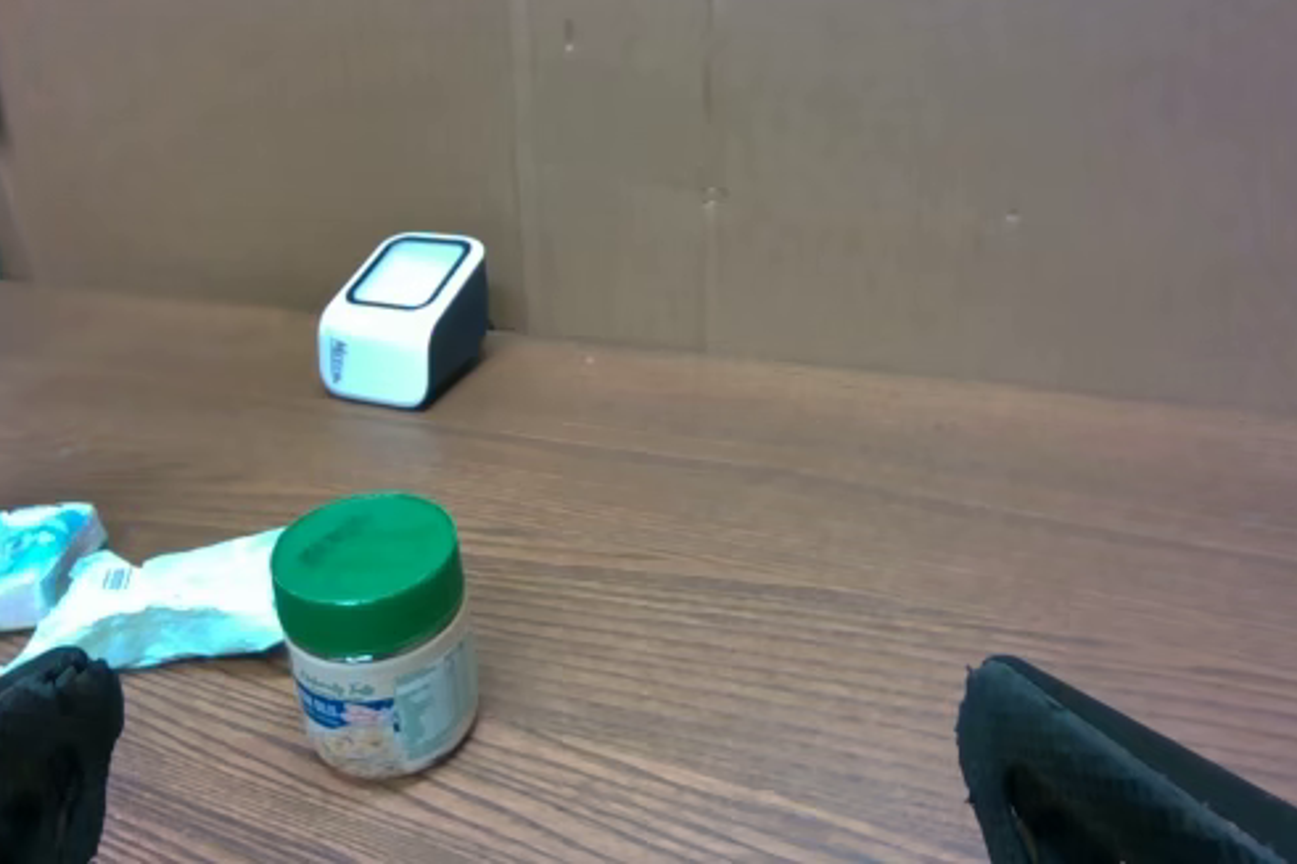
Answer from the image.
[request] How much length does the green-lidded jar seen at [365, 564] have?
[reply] Looks like 0.099 m.
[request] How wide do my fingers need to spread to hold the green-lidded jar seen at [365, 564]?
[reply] Best guess: 0.059 m.
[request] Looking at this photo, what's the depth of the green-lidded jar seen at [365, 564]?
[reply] Close to 0.292 m.
